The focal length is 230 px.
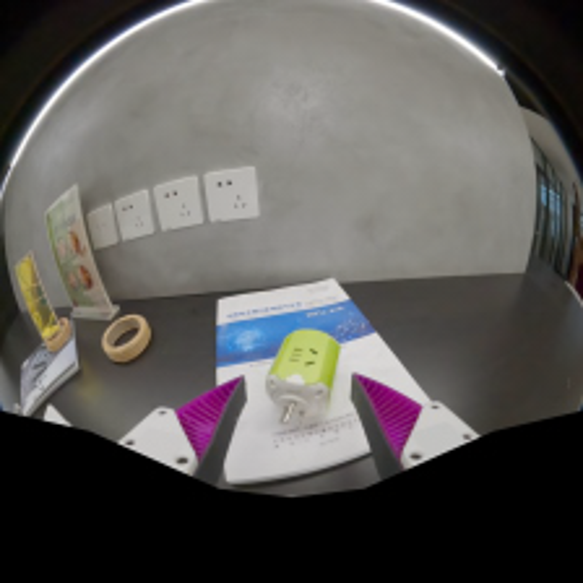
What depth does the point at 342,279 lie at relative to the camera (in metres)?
0.443

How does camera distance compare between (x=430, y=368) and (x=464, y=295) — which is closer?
(x=430, y=368)

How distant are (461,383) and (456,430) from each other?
0.229 m

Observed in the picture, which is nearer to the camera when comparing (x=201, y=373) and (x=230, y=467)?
(x=230, y=467)

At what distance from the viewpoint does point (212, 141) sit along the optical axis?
0.966 ft

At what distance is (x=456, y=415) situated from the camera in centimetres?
18.2

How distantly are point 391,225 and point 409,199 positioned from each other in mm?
64

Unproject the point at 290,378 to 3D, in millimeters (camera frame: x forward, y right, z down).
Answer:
(178, -1, 72)

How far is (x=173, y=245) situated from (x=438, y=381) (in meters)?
0.486

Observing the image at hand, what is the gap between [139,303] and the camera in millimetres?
430

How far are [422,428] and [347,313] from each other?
0.875 feet

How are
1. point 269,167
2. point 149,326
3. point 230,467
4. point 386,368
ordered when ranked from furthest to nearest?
point 149,326 → point 269,167 → point 386,368 → point 230,467

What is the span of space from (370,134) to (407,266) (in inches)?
10.85

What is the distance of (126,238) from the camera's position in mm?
362

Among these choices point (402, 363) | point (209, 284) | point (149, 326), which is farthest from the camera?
point (209, 284)

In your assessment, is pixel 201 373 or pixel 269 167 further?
pixel 269 167

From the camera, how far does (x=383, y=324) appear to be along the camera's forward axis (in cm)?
33.8

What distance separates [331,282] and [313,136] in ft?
0.851

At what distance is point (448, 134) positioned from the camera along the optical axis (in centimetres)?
27.9

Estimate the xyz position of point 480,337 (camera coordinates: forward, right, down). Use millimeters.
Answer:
(277, 319, 78)

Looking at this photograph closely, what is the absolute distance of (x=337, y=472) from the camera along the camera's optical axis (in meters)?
0.160

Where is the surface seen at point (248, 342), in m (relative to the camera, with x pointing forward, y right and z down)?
(0.298, -0.058, 0.069)

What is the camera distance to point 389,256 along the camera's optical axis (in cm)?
42.0
